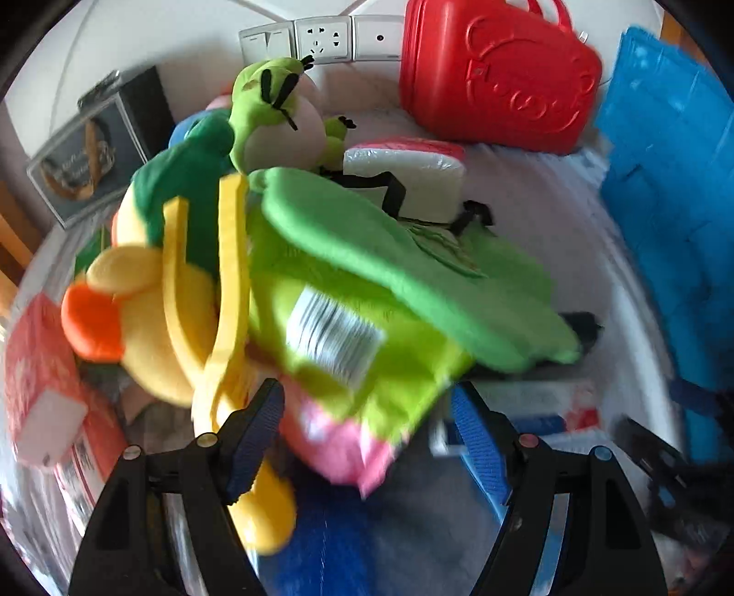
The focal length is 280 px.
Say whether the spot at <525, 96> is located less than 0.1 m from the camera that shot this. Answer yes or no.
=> No.
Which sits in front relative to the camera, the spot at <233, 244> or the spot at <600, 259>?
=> The spot at <233, 244> is nearer the lens.
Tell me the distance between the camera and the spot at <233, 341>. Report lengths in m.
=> I'd estimate 0.107 m.
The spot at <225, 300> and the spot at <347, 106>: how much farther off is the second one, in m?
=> Depth difference is 0.253 m.
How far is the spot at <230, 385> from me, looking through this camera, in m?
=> Depth: 0.104 m.
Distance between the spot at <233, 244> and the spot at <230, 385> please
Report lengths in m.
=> Somewhere around 0.059 m.
